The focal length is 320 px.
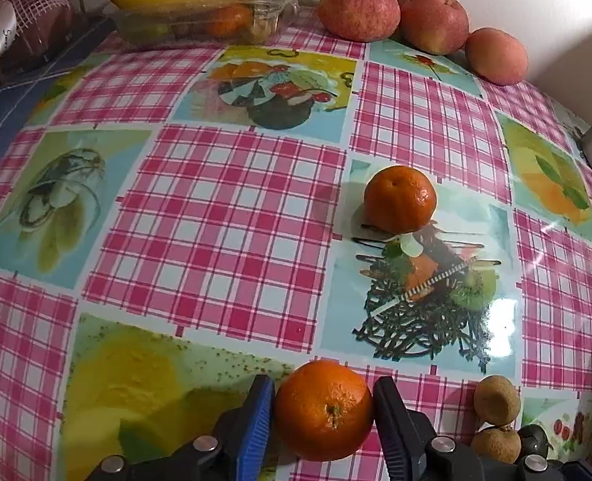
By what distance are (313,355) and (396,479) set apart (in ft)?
0.247

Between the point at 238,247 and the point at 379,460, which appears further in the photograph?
the point at 238,247

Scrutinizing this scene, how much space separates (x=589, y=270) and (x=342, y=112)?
231 mm

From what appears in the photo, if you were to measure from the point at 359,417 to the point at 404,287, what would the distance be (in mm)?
78

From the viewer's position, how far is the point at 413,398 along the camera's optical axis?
13.0 centimetres

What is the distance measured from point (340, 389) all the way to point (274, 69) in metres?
0.232

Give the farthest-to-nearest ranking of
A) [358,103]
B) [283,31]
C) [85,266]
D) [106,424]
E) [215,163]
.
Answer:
[283,31]
[358,103]
[215,163]
[85,266]
[106,424]

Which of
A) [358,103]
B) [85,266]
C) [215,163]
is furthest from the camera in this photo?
[358,103]

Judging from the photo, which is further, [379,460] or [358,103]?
[358,103]

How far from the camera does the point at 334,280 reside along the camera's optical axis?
0.155 meters

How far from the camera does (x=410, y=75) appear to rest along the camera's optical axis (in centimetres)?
24.8

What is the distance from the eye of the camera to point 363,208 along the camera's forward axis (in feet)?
0.578

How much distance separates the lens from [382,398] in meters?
0.097

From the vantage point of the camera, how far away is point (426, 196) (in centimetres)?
15.0

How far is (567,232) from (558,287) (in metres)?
0.059

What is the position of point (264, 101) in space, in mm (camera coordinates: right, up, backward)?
(-23, 99, -209)

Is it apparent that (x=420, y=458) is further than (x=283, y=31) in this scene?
No

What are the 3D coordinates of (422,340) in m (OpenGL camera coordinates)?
(0.063, -0.048, -0.144)

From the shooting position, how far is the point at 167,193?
0.172 meters

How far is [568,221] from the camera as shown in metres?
0.194

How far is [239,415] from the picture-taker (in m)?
0.087

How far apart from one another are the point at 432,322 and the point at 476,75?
0.293 metres

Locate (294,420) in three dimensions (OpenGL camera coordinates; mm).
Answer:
(-1, -62, -99)
